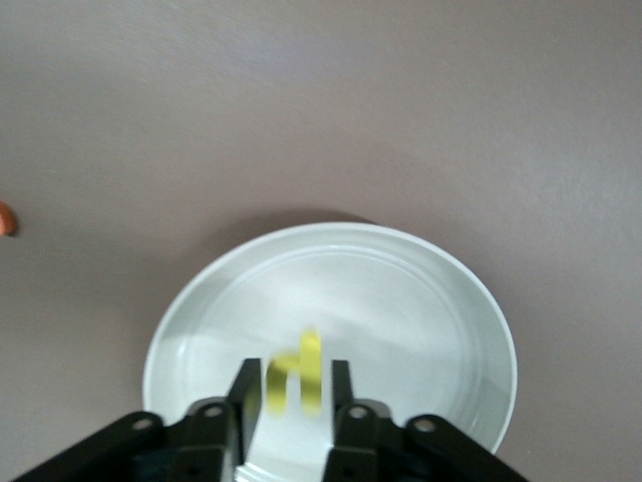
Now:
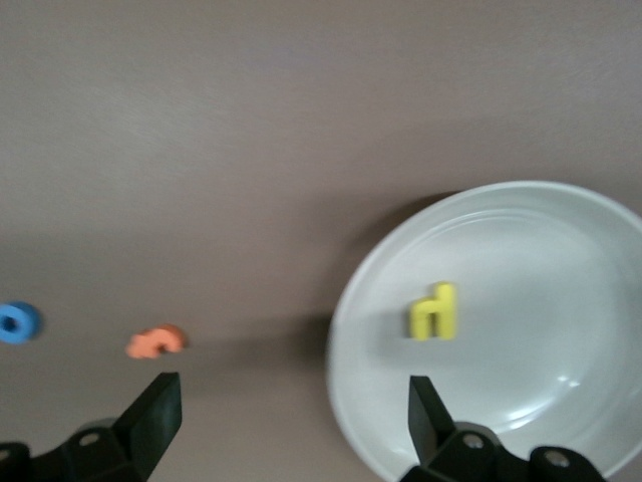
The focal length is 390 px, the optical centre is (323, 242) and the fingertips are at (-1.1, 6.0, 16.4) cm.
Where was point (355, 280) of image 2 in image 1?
[230, 254]
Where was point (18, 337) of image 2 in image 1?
out of view
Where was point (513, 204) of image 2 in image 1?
[415, 261]
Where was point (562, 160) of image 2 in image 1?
[478, 244]
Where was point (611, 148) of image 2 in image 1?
[523, 256]
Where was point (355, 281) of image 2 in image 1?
[229, 254]
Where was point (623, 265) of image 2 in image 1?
[479, 367]
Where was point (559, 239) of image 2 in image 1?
[439, 314]
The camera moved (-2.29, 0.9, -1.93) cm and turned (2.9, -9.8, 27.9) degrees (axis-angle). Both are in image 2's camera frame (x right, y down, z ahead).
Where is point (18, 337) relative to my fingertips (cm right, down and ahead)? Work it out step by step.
Same point in image 1: out of view, so can't triangulate
Depth ≈ 23.6 cm
Right of the camera ≈ -18.7 cm
Down from the camera ≈ 5.8 cm
Offset = (right, down, depth) − fingertips = (-18.7, 5.8, 23.6) − (-1.1, 6.0, 16.4) = (-17.6, -0.2, 7.2) cm
If I closed now, would that point be between the fingertips? no
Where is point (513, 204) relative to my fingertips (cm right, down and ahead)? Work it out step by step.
Same point in image 1: (415, 261)
Lens distortion: small, but the shift is too small to rely on once the turn is undone
Depth ≈ 21.0 cm
Right of the camera = (x − centre x) × depth ÷ focal length = (513 − 323) × 21.0 ÷ 390 = 10.2 cm
Down from the camera = (y − centre y) × depth ÷ focal length = (204 − 242) × 21.0 ÷ 390 = -2.0 cm
Offset = (right, down, depth) − fingertips = (10.2, -2.0, 21.0) − (-1.1, 6.0, 16.4) = (11.3, -8.0, 4.6) cm
If I closed now, would that point be between the fingertips? no
